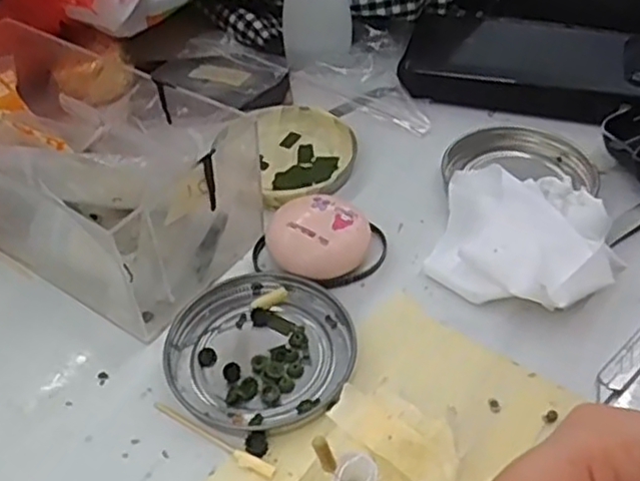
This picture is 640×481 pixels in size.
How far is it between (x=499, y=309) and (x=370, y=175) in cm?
10.7

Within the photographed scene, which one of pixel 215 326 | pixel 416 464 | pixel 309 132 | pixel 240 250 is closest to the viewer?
pixel 416 464

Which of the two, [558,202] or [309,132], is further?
[309,132]

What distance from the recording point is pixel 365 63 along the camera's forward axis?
0.453 m

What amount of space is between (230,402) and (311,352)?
4.1cm

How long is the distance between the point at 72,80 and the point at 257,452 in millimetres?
264

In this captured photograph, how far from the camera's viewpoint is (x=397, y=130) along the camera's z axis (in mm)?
409

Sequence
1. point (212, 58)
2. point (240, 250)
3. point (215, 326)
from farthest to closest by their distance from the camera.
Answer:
point (212, 58), point (240, 250), point (215, 326)

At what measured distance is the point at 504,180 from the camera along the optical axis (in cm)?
34.7

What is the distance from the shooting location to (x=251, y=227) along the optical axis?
0.349 meters

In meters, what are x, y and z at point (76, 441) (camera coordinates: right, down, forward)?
(-0.097, 0.080, 0.278)

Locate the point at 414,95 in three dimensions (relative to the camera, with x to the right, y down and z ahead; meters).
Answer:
(0.058, -0.089, 0.429)

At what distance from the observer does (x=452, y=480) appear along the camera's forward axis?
223 mm

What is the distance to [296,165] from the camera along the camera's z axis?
1.296 ft

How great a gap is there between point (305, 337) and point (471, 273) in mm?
80

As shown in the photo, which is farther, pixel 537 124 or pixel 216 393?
pixel 537 124

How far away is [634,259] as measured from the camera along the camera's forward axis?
33.5cm

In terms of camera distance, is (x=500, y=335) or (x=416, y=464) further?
(x=500, y=335)

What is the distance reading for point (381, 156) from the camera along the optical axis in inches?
15.35

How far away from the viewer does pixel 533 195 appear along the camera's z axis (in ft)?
1.092

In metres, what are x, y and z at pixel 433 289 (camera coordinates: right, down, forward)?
(0.053, 0.023, 0.326)

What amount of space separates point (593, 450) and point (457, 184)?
0.675 ft

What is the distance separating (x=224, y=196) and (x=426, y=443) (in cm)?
16.9
